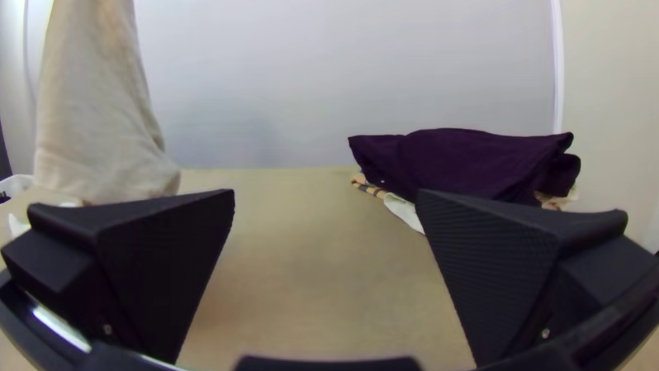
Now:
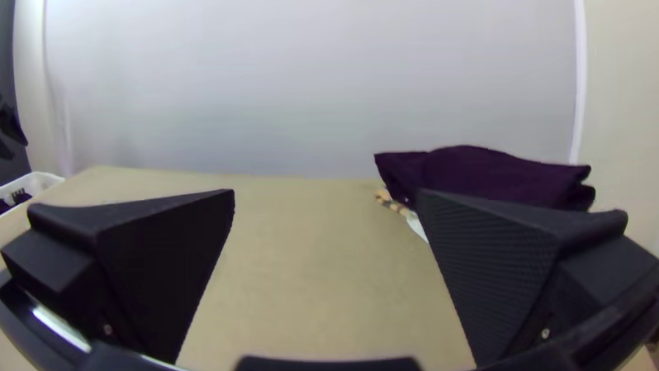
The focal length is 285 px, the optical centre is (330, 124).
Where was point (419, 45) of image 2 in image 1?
[394, 33]
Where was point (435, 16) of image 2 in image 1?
[410, 4]
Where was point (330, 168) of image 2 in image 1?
[308, 159]
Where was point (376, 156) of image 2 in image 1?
[350, 139]
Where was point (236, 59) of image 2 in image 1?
[213, 53]
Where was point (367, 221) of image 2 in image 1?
[344, 205]
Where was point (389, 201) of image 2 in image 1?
[365, 184]
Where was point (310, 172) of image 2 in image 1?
[288, 164]
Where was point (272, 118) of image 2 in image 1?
[249, 110]
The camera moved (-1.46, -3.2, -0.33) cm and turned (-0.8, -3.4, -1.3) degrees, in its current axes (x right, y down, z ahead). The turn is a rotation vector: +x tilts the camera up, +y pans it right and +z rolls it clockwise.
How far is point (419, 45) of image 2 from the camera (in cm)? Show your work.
Match in image 1: (394, 33)
Lens distortion: too large to triangulate
Estimated depth ≈ 59.0 cm
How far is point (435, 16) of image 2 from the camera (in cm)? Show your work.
Match in image 1: (410, 4)
Lens distortion: too large to triangulate
Estimated depth ≈ 56.9 cm
